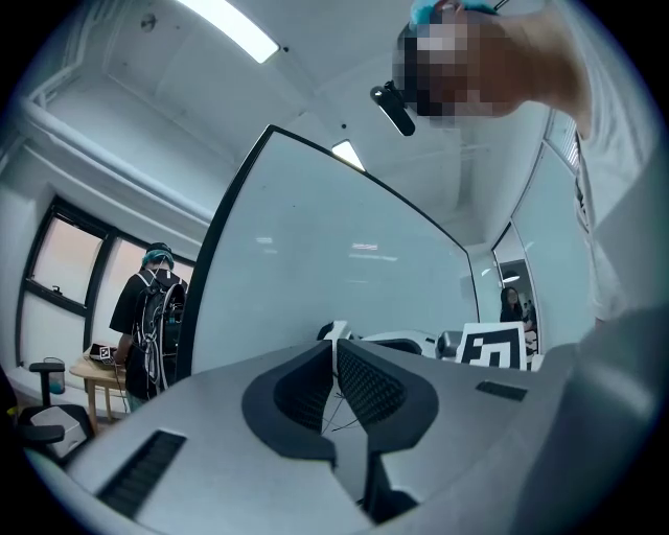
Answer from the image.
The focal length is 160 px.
Question: By how much does the camera's distance to pixel column 190, row 270 exceed its distance to the whiteboard at column 344, row 261? No need to be exact.
Answer: 137 cm

Question: What is the depth value of pixel column 362, row 281? No need to be exact.
Answer: 31 cm

Question: Looking at this photo, what's the depth of pixel column 229, row 336? No need to be exact.
Answer: 17 cm

Question: How far does the camera sit from pixel column 330, row 141? No need to be exact.
Answer: 171 cm

